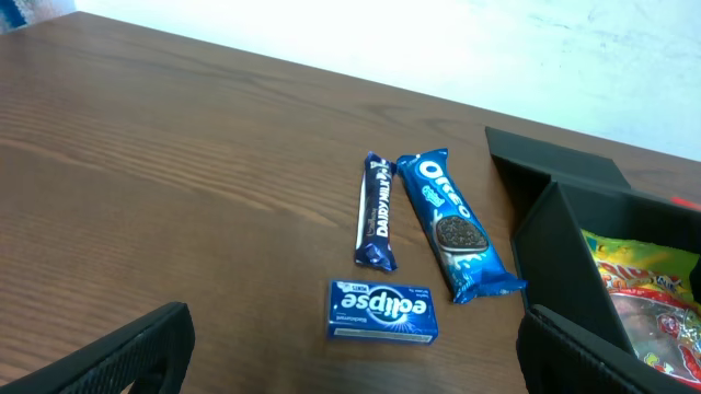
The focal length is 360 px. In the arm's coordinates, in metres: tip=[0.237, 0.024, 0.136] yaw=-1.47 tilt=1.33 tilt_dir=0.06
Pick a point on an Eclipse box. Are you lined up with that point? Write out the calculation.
Eclipse box: at (383, 311)
Spot straight below the gripper: below the image
Gap right in the image ≈ 0.046 m
Gap up in the image ≈ 0.087 m
Image right, in the arm's axes = (cos(yaw), sin(yaw)) = (cos(-1.47), sin(-1.47)) = (0.101, -0.995)
Image up, in the arm's axes = (-sin(yaw), cos(yaw)) = (0.995, 0.101)
Move = gap right × image right + gap up × image up = 0.046 × (0.101, -0.995) + 0.087 × (0.995, 0.101) = (0.091, -0.037) m
Target = tip + move = (0.237, 0.024) + (0.091, -0.037) = (0.328, -0.013) m
Length of the move = √(0.091² + (-0.037)²) = 0.098 m
Lined up (within 0.02 m)? 0.098 ≥ 0.02, so no
